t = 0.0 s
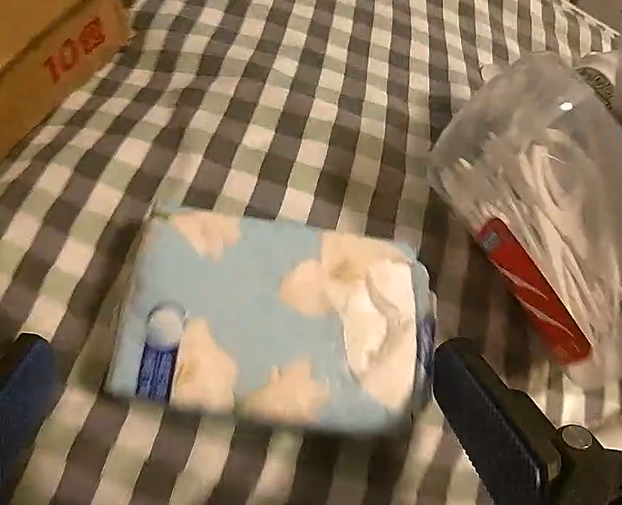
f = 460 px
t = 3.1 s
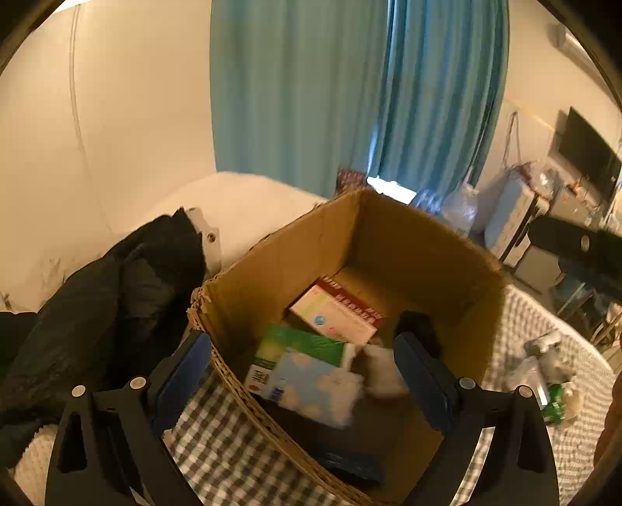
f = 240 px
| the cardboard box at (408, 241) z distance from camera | 29cm |
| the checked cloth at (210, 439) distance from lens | 20cm |
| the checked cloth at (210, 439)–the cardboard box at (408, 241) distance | 34cm |
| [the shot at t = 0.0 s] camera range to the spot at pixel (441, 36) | 19cm |
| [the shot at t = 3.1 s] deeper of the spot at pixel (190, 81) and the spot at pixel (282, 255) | The spot at pixel (190, 81) |
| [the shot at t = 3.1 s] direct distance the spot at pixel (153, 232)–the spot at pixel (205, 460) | 33cm |
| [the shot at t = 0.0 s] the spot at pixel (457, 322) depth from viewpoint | 13cm |
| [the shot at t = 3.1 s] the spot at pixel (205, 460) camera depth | 18cm |
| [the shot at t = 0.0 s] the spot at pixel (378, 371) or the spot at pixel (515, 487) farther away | The spot at pixel (378, 371) |
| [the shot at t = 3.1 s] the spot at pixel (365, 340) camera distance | 27cm |
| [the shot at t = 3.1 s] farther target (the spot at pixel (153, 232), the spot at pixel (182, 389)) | The spot at pixel (153, 232) |
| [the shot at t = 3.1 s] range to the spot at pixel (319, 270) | 32cm |
